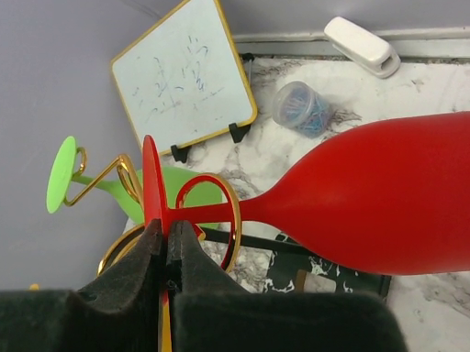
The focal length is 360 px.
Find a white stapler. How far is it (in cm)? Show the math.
Pixel: (362, 45)
Edge pixels: (353, 60), (371, 33)
Apparent span = sqrt((371 - 353)^2 + (60 - 33)^2) = 32 px
Actual span ≈ 3.5 cm
Distance from the camera = focal length * actual span / apparent span = 360 * 3.5 / 32 = 39.4 cm
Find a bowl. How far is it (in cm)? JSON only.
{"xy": [386, 189], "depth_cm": 14.7}
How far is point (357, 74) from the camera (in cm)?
44.9
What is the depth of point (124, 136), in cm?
79.2
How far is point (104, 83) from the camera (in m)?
0.738
